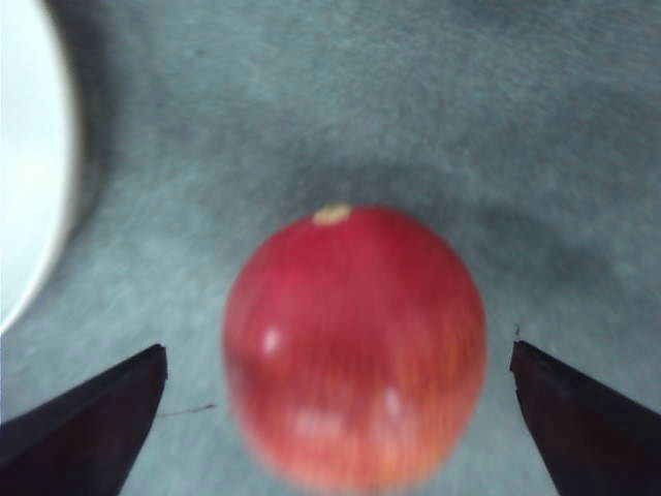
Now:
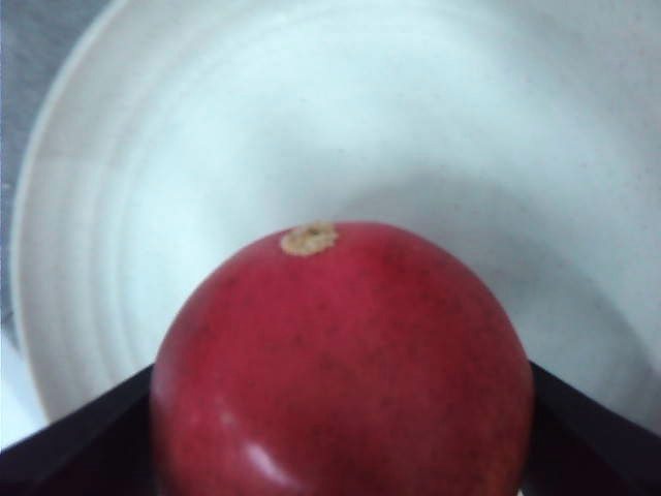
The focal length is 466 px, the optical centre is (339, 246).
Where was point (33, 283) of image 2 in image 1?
out of view
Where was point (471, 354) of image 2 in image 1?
on the gripper
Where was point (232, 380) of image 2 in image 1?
moved
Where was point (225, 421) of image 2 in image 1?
moved
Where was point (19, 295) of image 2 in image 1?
out of view
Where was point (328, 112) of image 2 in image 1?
out of view
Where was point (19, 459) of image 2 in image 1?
on the gripper
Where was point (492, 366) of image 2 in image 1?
on the gripper
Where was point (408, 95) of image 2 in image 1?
out of view
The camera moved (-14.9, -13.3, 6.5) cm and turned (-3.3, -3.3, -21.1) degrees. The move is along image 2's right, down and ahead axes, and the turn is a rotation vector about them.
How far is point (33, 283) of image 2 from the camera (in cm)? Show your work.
In image 1: out of view, so can't triangulate
Depth by eye: about 14.4 cm
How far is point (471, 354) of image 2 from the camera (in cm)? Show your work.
In image 1: it moves with the camera, so can't triangulate
Depth by eye: about 7.6 cm
